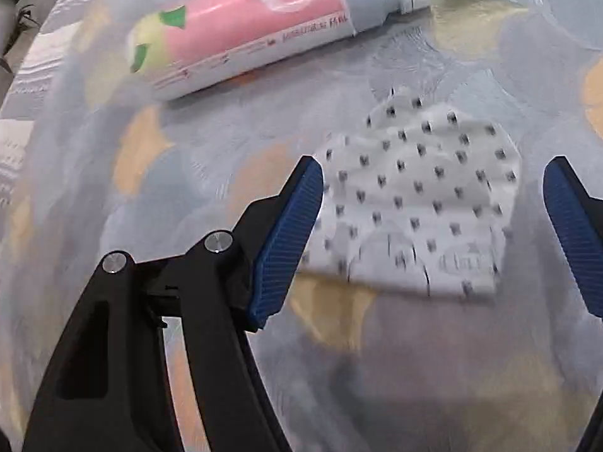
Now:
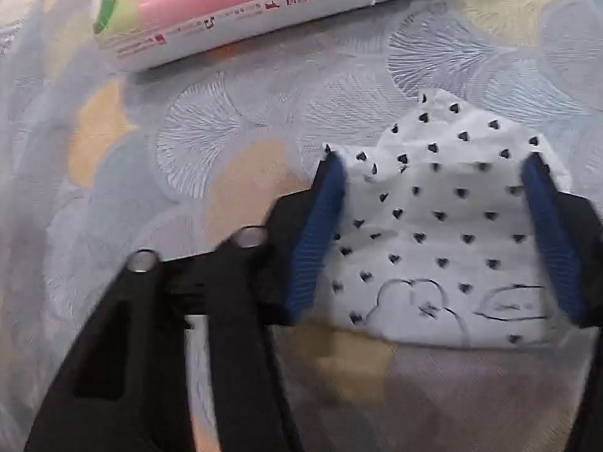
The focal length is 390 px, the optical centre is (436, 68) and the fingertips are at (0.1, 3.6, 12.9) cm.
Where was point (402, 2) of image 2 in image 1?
[381, 28]
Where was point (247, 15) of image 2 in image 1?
[254, 50]
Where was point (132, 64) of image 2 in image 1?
[165, 94]
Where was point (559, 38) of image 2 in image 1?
[515, 50]
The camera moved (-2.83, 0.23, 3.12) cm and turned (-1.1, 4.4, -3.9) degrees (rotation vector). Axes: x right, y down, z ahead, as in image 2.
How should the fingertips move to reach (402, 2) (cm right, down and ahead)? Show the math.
Same point in image 1: (381, 28)
Lens distortion: small
With the camera's turn undone = (381, 28) rotated by (1.1, -4.4, 3.9) degrees = (353, 15)
Parallax in x = 353 - 402 = -49 px
Pixels from centre = 353 - 436 = -83 px
Depth = (focal length · move right - pixels from centre · move ahead) / parallax = (390 · (-2.83) - (-83) · 3.12) / (-49) = (-1103.7 - (-258.96)) / (-49) = -844.74 / (-49) = 17.2 cm
Right of the camera = (x - centre x) · depth / focal length = (402 - 436) · 17.2 / 390 = -1.5 cm
Down from the camera = (y - centre y) · depth / focal length = (2 - 68) · 17.2 / 390 = -2.9 cm
From the fingertips = (right, down, depth) - fingertips = (-1.5, -2.9, 17.2) - (0.1, 3.6, 12.9) = (-1.6, -6.5, 4.3) cm
Between the fingers? no
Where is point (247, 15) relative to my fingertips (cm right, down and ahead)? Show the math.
Same point in image 1: (254, 50)
Lens distortion: significant, but it mostly cancels in the depth
With the camera's turn undone = (254, 50) rotated by (1.1, -4.4, 3.9) degrees = (218, 28)
Parallax in x = 218 - 247 = -29 px
Pixels from centre = 218 - 436 = -218 px
Depth = (focal length · move right - pixels from centre · move ahead) / parallax = (390 · (-2.83) - (-218) · 3.12) / (-29) = (-1103.7 - (-680.16)) / (-29) = -423.54 / (-29) = 14.6 cm
Right of the camera ≈ -7.8 cm
Down from the camera ≈ -2.2 cm
From the fingertips = (right, down, depth) - fingertips = (-7.8, -2.2, 14.6) - (0.1, 3.6, 12.9) = (-7.9, -5.8, 1.7) cm
Between the fingers? no
